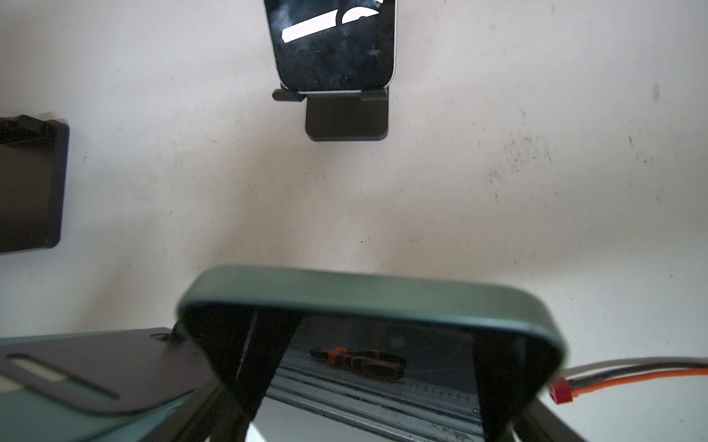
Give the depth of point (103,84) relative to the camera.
Approx. 25.8 cm.
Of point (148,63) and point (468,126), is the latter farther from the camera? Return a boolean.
False
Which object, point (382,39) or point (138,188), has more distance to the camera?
Point (138,188).
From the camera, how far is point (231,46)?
Approx. 25.1 cm.
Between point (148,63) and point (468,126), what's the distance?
Approx. 32.6 cm.
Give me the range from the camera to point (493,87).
Approx. 21.7 cm.
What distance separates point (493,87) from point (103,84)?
Approx. 38.6 cm.
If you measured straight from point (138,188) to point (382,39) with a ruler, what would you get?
Approx. 24.9 cm.
